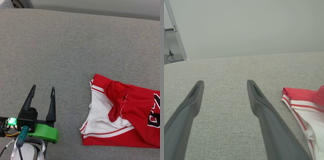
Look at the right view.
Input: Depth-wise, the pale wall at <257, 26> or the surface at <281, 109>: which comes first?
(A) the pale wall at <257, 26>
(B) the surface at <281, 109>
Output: (B) the surface at <281, 109>
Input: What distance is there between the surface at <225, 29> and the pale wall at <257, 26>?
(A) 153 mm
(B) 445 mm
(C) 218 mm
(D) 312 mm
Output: (A) 153 mm
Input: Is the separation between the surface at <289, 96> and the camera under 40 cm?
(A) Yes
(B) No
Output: (A) Yes
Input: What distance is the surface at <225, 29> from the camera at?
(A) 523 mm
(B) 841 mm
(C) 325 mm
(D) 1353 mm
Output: (A) 523 mm
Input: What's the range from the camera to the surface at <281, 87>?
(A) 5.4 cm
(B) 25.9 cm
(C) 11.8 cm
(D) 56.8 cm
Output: (B) 25.9 cm
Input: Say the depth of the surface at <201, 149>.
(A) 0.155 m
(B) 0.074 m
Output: (A) 0.155 m
